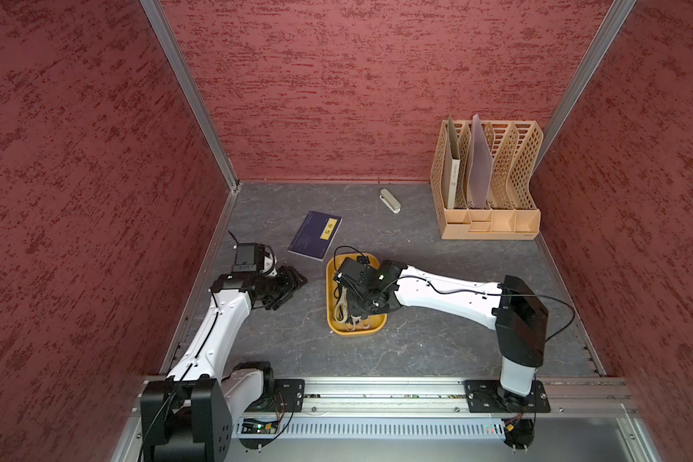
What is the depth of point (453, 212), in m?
1.035
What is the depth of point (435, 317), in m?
0.891
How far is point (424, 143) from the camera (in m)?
1.125
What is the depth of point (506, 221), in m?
1.067
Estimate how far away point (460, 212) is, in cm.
104.3
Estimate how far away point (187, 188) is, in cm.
95.3
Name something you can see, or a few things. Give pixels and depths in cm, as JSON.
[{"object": "white book in organizer", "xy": [453, 158], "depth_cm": 88.4}, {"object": "beige plastic file organizer", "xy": [480, 175], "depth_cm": 104.8}, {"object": "dark blue book", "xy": [312, 241], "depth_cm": 104.3}, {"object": "grey folder in organizer", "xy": [480, 174], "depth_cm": 104.7}, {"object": "beige stapler", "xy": [386, 196], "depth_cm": 115.0}]
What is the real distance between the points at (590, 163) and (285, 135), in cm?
99.5
